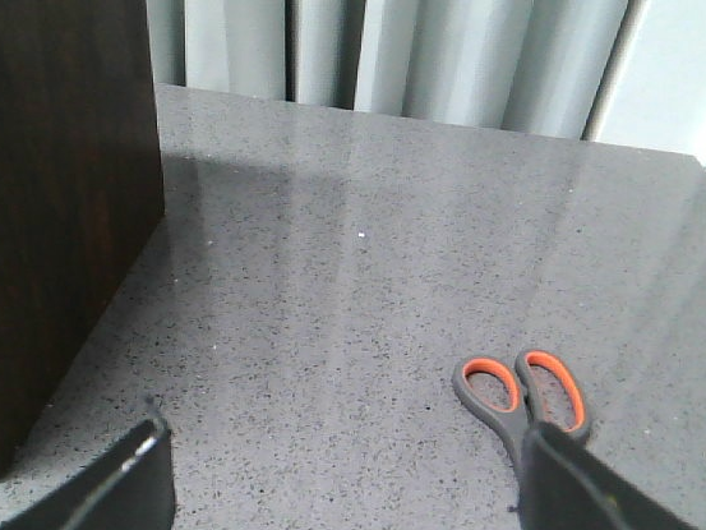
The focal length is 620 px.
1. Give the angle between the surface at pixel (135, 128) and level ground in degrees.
88 degrees
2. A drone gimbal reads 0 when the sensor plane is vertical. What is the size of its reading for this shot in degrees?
36 degrees
